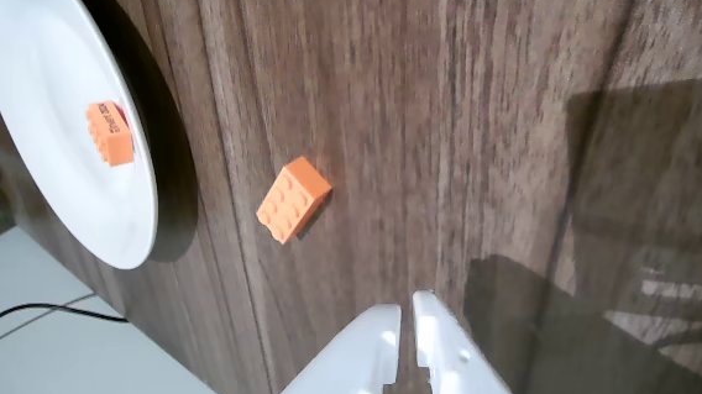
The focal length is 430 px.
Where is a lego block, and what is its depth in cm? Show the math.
Location: (294, 199)
Edge pixels: (273, 185), (312, 215)
Span in the image = √((312 - 273)² + (215 - 185)²) = 49 px
Physical span ≈ 1.9 cm
Depth = focal length · physical span / span in the image = 430 · 1.9 / 49 = 16.7 cm
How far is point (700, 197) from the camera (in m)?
0.094
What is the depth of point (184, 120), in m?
0.212
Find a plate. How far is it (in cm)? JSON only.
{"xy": [50, 50], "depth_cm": 27.3}
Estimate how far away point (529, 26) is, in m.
0.102
